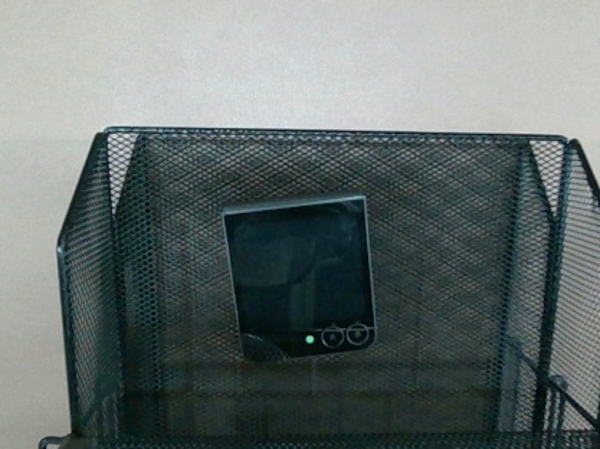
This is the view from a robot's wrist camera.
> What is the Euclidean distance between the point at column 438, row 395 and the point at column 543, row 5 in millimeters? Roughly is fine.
262 mm or so.
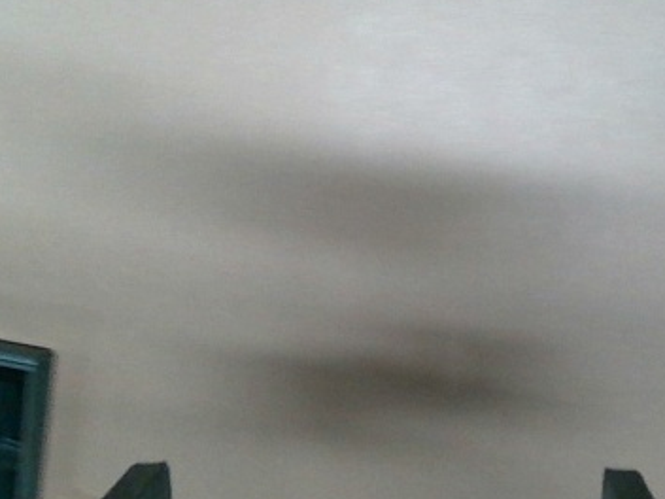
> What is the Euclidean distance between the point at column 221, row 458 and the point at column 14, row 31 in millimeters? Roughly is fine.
193 mm or so.
